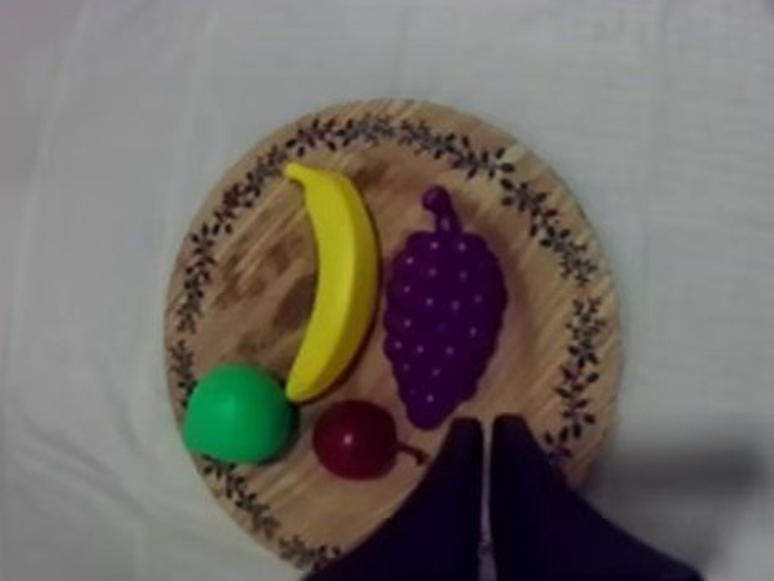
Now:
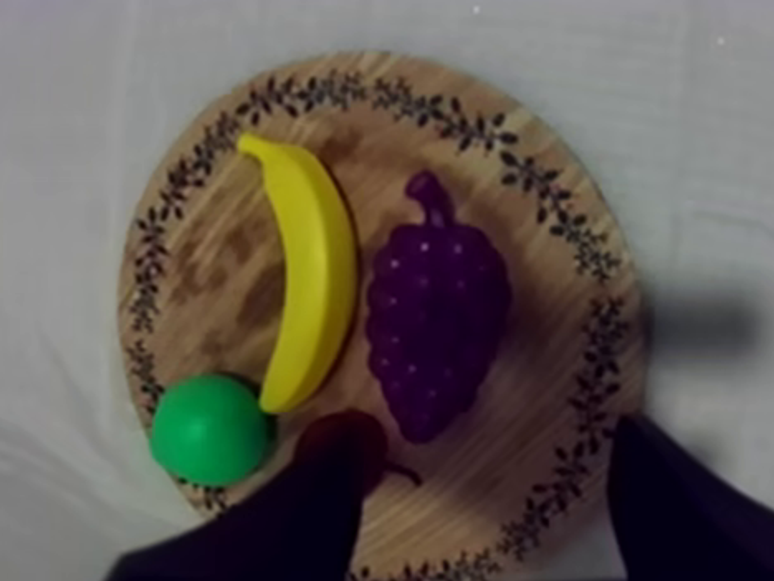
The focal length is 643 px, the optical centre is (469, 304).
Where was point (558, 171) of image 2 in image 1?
[546, 193]
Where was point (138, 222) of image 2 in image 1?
[191, 236]
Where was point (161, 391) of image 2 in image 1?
[196, 386]
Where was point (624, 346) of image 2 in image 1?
[602, 340]
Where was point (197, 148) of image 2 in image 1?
[249, 174]
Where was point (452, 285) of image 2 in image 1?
[456, 277]
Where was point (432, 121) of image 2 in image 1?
[446, 154]
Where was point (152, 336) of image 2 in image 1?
[194, 337]
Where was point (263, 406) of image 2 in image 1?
[289, 394]
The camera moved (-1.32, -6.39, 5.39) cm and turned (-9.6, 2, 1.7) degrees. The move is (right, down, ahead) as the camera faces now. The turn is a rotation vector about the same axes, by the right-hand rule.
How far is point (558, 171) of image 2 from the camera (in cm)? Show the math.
Match in image 1: (546, 193)
Lens distortion: small
Without the rotation = (546, 193) rotated by (9.6, -2, -1.7) degrees = (521, 76)
Disparity in y = 76 - 171 = -95 px
Pixels from centre = 76 - 304 = -228 px
Depth = (focal length · move down - pixels from centre · move ahead) / disparity = (643 · (-6.39) - (-228) · 5.39) / (-95) = (-4108.77 - (-1228.92)) / (-95) = -2879.85 / (-95) = 30.3 cm
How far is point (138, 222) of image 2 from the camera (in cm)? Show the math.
Match in image 1: (191, 236)
Lens distortion: too large to triangulate
Depth ≈ 36.6 cm
